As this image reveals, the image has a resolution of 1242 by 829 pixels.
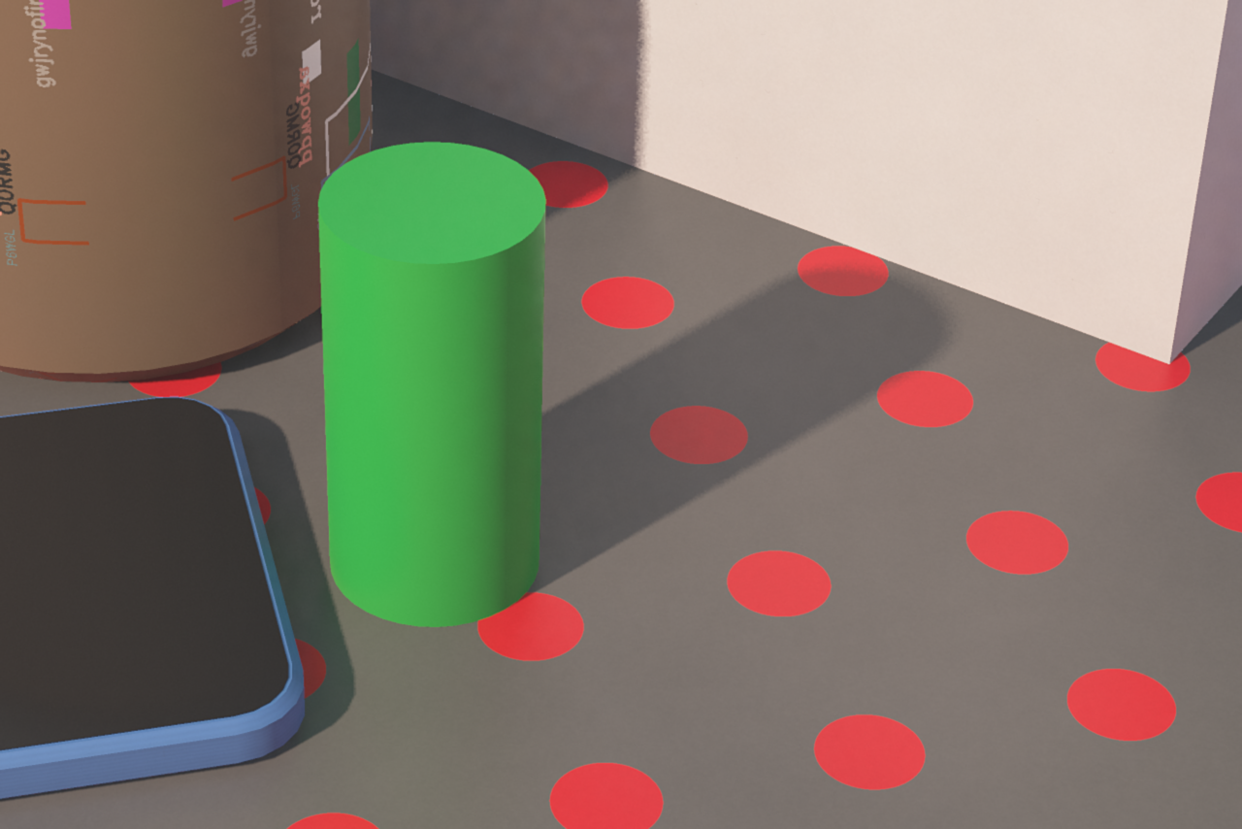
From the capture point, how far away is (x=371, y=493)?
44.0 centimetres

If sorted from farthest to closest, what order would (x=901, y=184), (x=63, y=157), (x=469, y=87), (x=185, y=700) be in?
1. (x=469, y=87)
2. (x=901, y=184)
3. (x=63, y=157)
4. (x=185, y=700)

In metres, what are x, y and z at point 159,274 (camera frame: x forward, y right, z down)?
(0.480, -0.070, -0.021)

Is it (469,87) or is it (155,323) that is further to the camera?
(469,87)

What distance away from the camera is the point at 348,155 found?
0.499 m

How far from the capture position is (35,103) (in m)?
0.460

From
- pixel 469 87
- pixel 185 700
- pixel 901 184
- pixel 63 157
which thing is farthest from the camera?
pixel 469 87

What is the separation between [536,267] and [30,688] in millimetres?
88

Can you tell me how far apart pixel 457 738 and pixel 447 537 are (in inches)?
1.13

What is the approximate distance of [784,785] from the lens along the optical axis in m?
0.427

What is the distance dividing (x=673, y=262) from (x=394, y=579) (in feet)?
0.340

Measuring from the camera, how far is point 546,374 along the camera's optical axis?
50.2 centimetres

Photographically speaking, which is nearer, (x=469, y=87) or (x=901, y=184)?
(x=901, y=184)

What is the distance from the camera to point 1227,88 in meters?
0.485

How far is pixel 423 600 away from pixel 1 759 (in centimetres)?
6.5

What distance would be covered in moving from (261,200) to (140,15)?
40 mm

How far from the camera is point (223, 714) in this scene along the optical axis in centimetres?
42.3

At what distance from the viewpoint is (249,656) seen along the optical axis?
1.418 feet

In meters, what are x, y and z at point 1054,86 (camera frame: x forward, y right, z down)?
(0.495, 0.068, -0.051)

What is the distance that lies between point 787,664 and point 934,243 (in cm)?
10.4

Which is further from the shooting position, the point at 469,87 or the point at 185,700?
the point at 469,87

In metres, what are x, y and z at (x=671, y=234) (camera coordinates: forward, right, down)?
(0.536, 0.009, -0.030)

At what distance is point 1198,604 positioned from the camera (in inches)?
18.12
